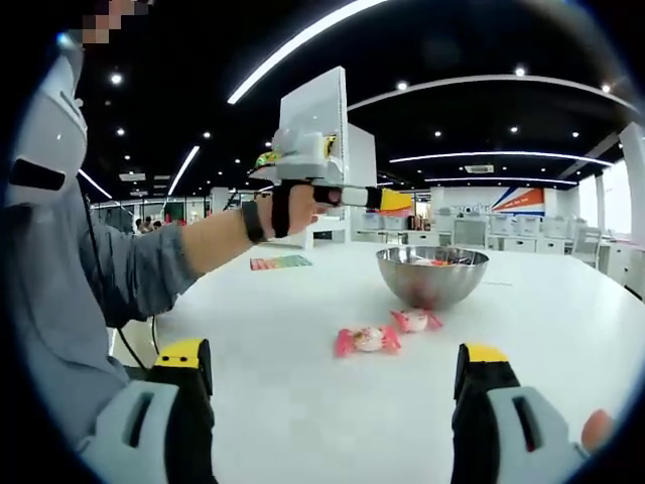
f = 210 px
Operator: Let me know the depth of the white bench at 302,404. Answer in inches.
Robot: 5.5
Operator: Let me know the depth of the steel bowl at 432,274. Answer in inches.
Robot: 10.0
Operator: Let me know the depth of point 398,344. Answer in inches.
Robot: 8.8
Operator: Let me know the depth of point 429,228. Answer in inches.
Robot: 96.9
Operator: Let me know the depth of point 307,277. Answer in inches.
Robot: 21.9
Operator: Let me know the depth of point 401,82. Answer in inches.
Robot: 79.3
